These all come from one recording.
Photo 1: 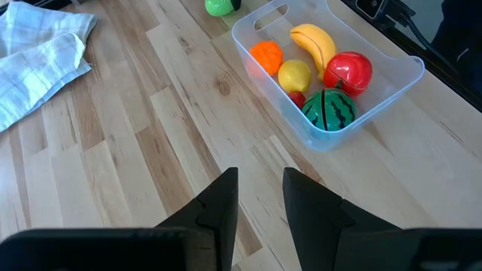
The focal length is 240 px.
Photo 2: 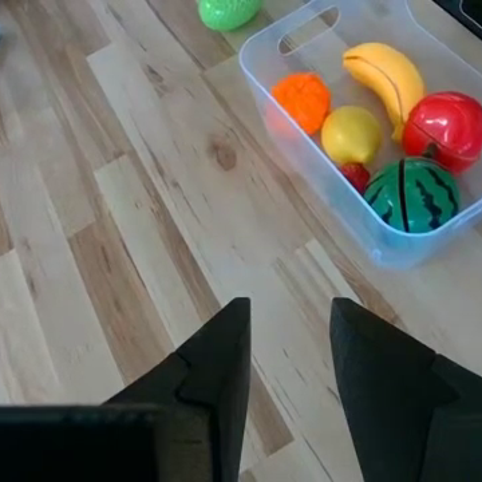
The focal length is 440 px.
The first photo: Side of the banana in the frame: right.
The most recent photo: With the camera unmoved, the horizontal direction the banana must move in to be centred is left.
